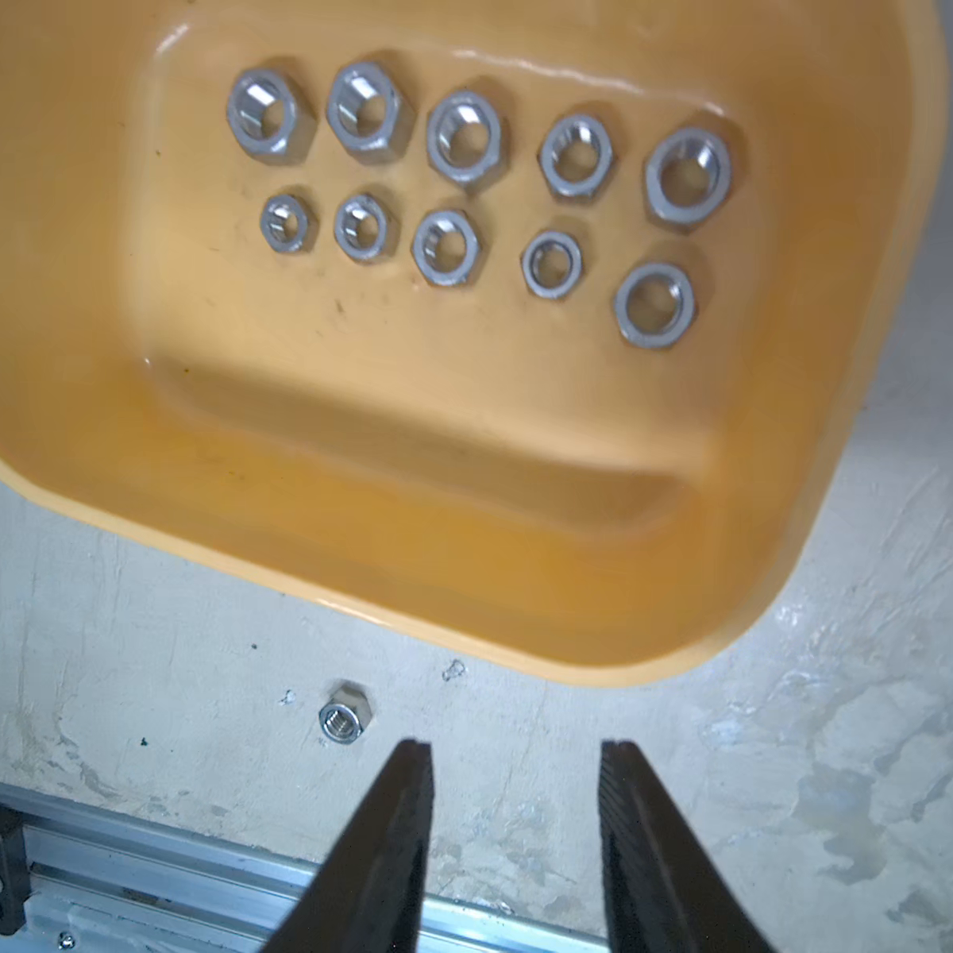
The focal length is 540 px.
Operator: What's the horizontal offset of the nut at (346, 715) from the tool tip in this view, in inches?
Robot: 2.9 in left, more or less.
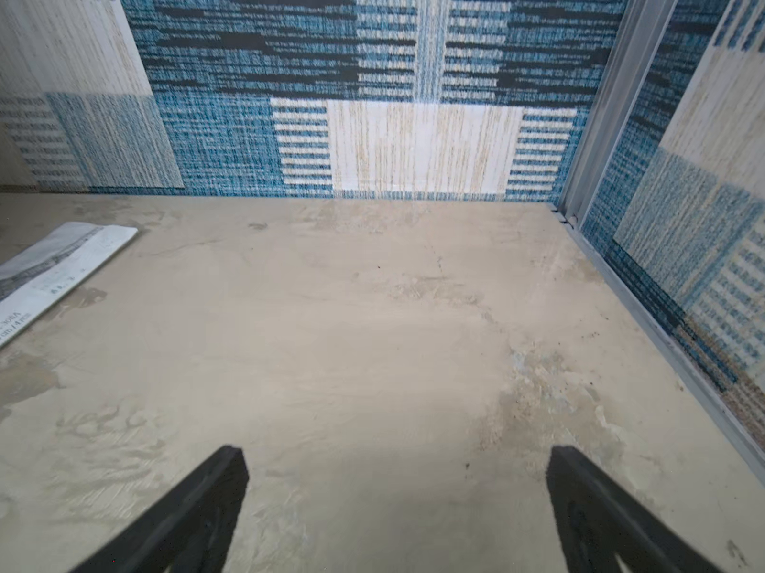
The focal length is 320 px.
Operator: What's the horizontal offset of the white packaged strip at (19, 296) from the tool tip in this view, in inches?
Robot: 12.5 in left, more or less.
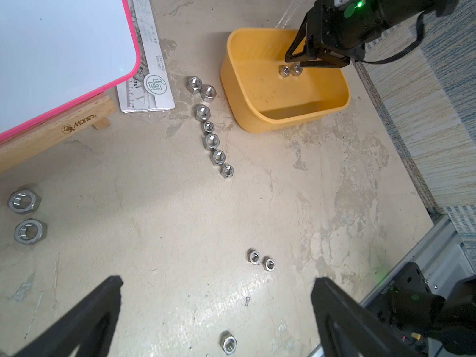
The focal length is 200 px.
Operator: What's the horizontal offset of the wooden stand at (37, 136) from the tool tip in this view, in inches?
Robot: 7.0 in left, more or less.
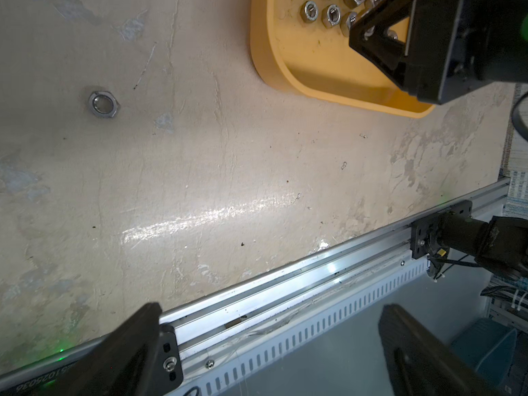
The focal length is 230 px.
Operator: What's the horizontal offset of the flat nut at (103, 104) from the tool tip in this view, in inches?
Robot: 5.3 in left, more or less.
